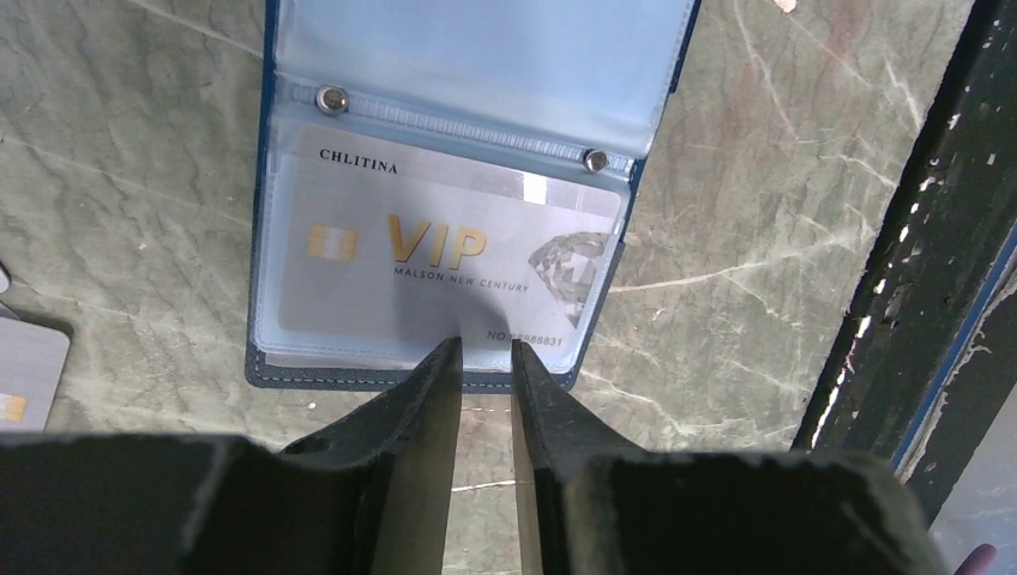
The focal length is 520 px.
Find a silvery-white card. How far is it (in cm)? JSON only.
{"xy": [432, 246], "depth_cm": 13.7}
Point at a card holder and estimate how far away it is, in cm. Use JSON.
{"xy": [443, 210], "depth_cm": 13.4}
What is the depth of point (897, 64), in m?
0.17
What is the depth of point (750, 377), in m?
0.21
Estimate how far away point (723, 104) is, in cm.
15.5
